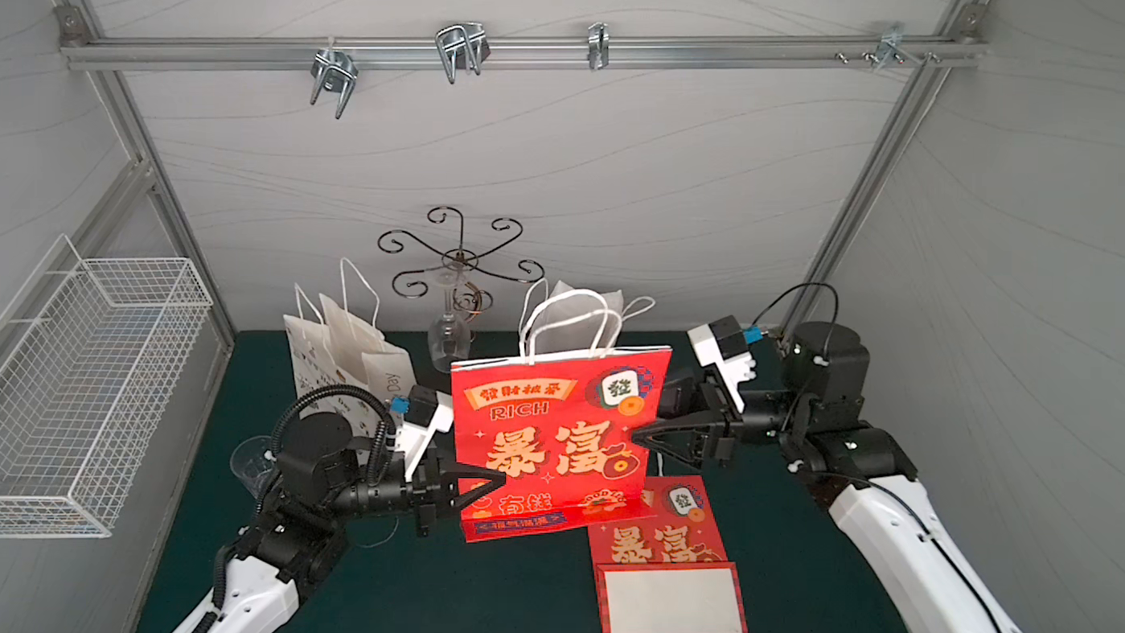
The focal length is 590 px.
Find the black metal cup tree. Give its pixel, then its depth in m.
(460, 265), 0.889 m
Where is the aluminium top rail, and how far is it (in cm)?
(76, 52), 78.3 cm
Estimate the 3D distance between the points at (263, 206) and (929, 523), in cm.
101.5
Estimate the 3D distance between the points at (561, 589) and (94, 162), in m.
0.93
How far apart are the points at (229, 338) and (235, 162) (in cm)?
39.8
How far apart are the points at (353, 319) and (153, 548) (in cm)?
52.2
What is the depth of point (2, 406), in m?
0.64
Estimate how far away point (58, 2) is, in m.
0.77
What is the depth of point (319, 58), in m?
0.79
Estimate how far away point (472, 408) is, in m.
0.57
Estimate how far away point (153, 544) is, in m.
0.99
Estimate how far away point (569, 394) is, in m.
0.58
